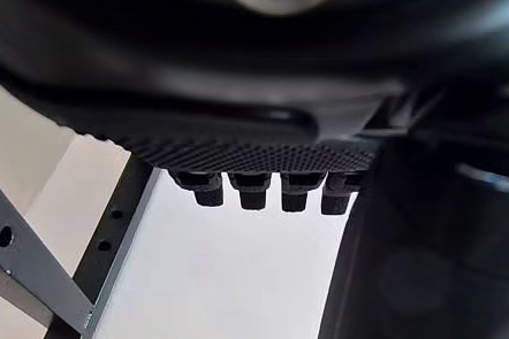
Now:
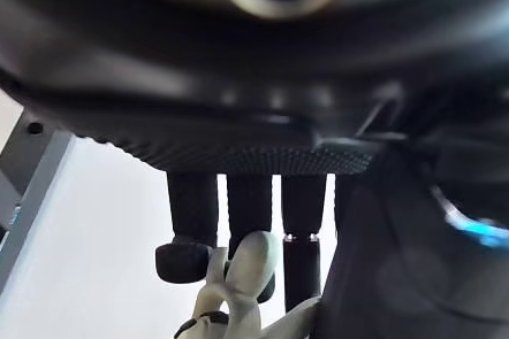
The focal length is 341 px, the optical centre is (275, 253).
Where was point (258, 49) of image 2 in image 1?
on the gripper
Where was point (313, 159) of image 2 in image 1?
on the gripper
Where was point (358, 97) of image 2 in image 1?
on the gripper
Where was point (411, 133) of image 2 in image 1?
on the gripper
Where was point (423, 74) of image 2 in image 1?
on the gripper
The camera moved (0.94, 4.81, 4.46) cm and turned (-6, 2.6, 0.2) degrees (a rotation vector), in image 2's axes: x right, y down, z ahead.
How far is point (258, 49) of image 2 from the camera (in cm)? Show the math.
Match in image 1: it moves with the camera, so can't triangulate
Depth by eye: about 4.2 cm
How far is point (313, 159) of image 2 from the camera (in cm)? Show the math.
Match in image 1: it moves with the camera, so can't triangulate
Depth by eye: about 7.3 cm
